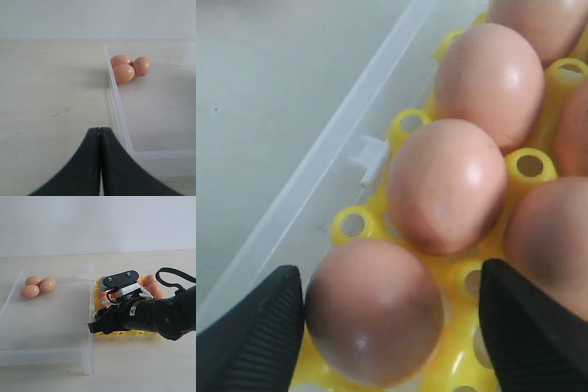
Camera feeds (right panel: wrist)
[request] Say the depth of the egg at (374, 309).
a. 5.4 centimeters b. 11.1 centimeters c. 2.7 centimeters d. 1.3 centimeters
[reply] b.
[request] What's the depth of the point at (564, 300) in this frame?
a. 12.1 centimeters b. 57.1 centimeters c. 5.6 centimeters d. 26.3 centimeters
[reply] a.
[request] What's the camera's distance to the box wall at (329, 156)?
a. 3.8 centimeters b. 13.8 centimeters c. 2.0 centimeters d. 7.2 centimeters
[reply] b.
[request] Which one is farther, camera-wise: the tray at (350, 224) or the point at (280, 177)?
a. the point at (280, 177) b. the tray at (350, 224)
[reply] a.
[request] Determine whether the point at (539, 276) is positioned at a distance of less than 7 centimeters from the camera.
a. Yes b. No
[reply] b.
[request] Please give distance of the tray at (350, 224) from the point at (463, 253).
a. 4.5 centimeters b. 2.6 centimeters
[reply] a.
